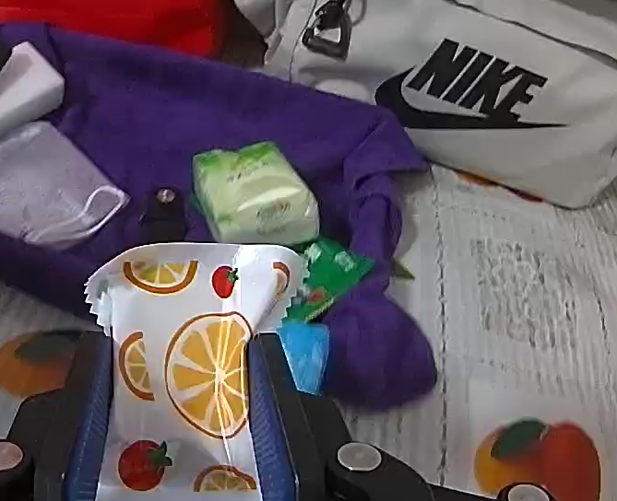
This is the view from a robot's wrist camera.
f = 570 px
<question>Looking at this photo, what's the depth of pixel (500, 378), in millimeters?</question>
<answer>roughly 305 millimeters</answer>
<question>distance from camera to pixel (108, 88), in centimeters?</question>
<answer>roughly 40.3 centimeters</answer>
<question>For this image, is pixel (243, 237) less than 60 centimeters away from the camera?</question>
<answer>yes</answer>
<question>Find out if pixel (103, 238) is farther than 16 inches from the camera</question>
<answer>no</answer>
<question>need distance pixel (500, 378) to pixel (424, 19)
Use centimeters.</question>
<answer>roughly 22.7 centimeters</answer>
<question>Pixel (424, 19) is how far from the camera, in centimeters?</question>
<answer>roughly 34.9 centimeters</answer>
